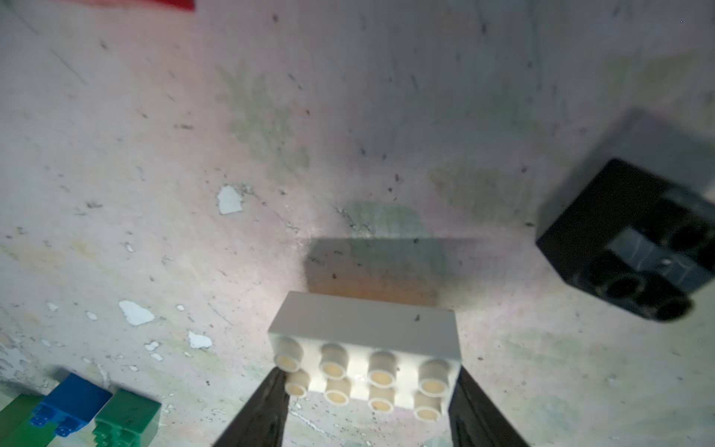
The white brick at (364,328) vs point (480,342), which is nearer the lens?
the white brick at (364,328)
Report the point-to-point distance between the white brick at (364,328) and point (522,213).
0.064 meters
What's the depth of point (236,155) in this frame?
0.087 meters
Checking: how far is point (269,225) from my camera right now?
0.099 meters
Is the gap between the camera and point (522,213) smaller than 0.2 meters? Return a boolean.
true
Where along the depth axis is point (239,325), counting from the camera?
0.133 meters
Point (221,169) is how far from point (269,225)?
0.025 meters
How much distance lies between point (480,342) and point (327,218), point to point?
0.089 meters
